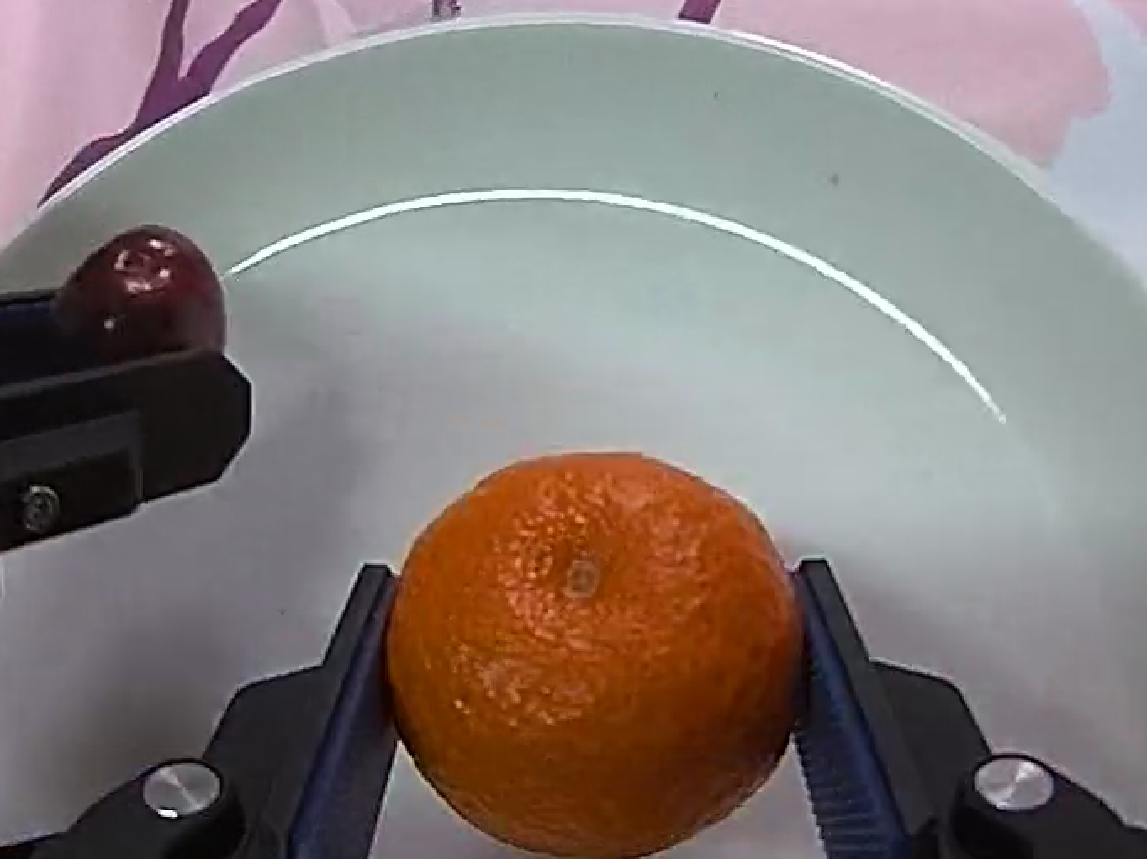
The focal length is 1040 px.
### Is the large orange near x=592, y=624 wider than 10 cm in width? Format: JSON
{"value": false}

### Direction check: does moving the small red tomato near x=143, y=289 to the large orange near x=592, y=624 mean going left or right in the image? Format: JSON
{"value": "right"}

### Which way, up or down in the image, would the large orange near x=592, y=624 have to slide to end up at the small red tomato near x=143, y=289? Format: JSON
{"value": "up"}

